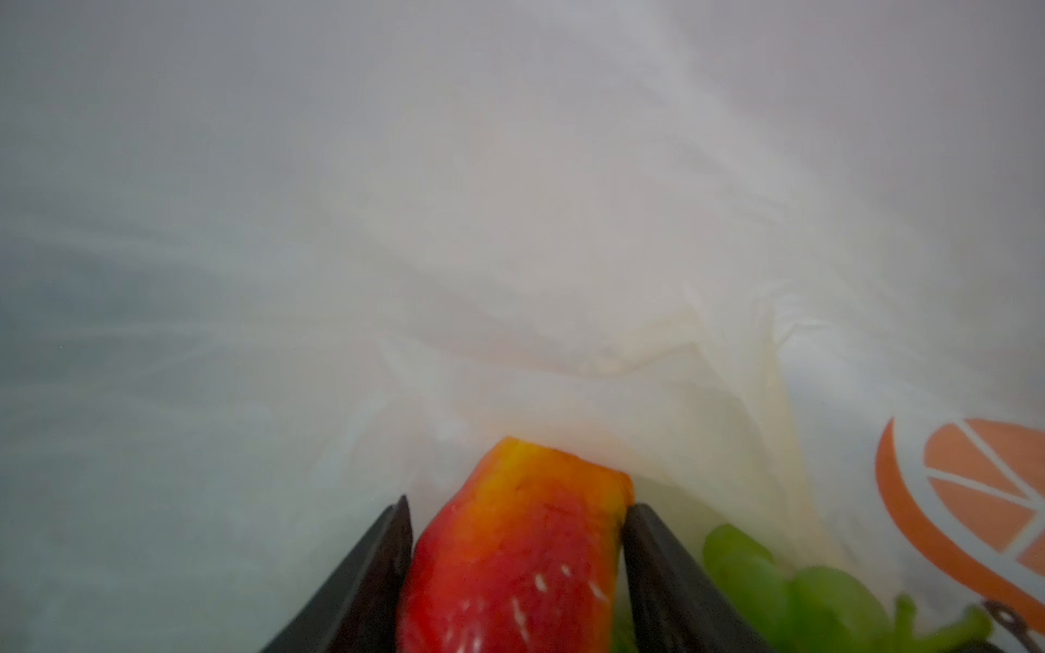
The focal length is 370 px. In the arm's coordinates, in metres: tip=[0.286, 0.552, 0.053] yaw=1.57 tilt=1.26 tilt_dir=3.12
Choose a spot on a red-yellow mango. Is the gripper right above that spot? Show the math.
Red-yellow mango: pixel (509, 559)
Spot straight below the gripper: (520, 528)
Offset right in the image ≈ -0.004 m
Offset up in the image ≈ -0.011 m
Image right, in the arm's axes = (cos(yaw), sin(yaw)) = (cos(1.57), sin(1.57)) = (0.001, 1.000)
Image up, in the arm's axes = (-sin(yaw), cos(yaw)) = (-1.000, 0.001)
Move = offset right · image right + offset up · image up = -0.004 · (0.001, 1.000) + (-0.011) · (-1.000, 0.001) = (0.011, -0.004) m
Goal = tip + move = (0.286, 0.552) + (0.011, -0.004) = (0.297, 0.548) m
Distance to move = √(0.011² + (-0.004)²) = 0.012 m
Lined up (within 0.02 m)? 0.012 < 0.02, so yes
